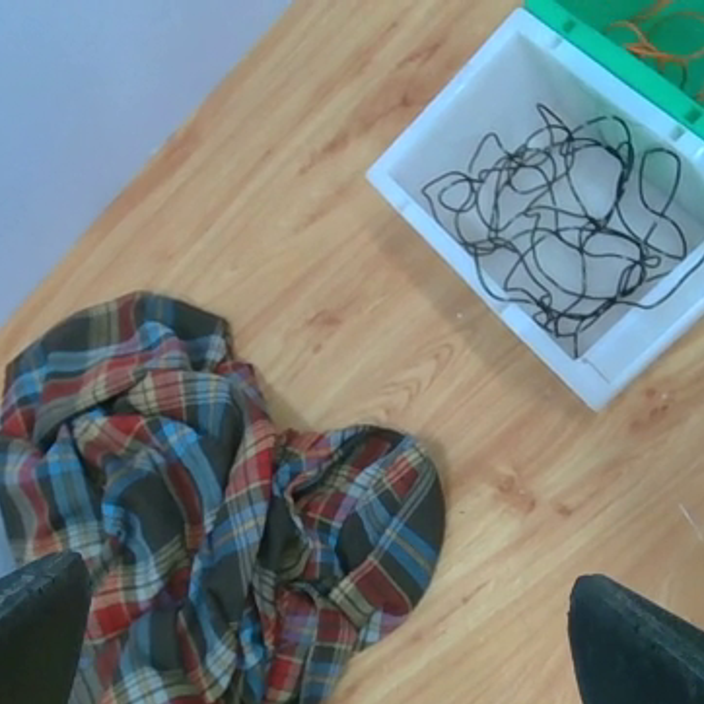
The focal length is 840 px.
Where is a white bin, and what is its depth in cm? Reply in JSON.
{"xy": [529, 69], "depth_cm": 46.0}
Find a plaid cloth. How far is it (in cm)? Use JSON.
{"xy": [255, 529], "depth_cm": 48.9}
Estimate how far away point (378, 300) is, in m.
0.554
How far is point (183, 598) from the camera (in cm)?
52.0
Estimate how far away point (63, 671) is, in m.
0.138
